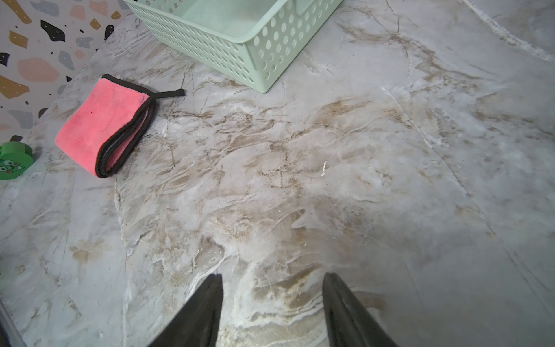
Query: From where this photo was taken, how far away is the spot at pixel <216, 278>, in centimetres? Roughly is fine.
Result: 9cm.
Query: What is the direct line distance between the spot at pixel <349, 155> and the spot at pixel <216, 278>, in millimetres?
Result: 172mm.
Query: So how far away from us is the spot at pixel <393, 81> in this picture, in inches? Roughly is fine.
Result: 9in.
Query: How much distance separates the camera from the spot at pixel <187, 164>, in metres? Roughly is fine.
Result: 0.26m.
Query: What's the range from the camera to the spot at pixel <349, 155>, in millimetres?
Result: 208mm.
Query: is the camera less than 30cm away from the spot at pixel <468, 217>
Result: Yes.
